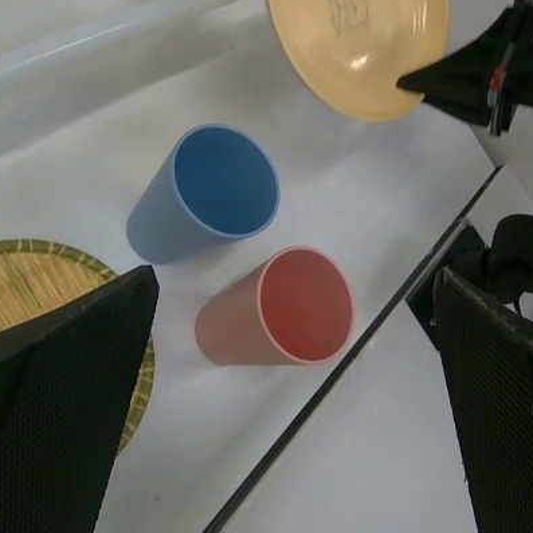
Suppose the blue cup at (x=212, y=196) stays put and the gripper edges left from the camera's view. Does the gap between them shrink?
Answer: Yes
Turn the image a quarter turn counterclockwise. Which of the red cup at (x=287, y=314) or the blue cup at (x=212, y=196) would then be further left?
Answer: The blue cup
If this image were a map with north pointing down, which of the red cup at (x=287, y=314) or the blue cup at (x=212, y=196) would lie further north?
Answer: The red cup
